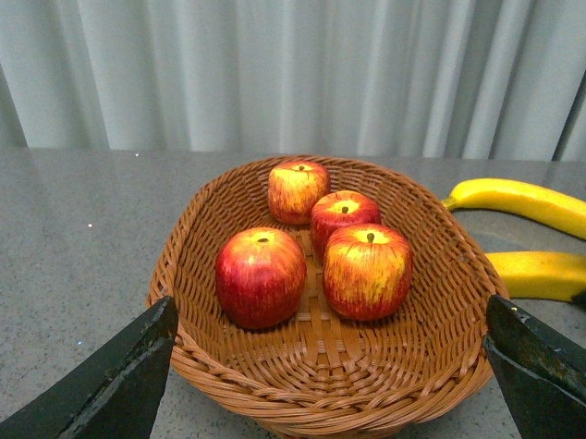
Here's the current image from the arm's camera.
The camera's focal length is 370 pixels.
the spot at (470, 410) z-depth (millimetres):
235
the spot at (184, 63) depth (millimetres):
615
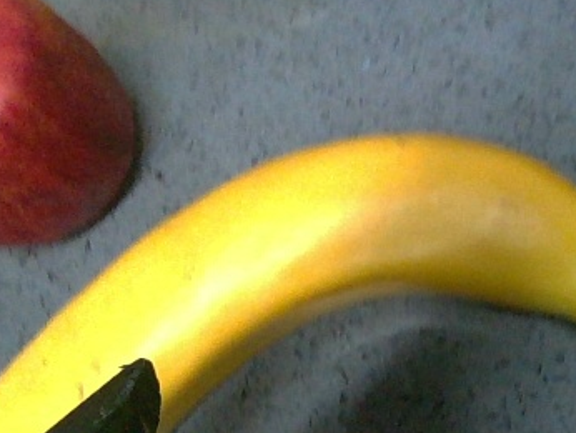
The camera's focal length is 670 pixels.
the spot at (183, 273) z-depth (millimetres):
148
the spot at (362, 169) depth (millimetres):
149
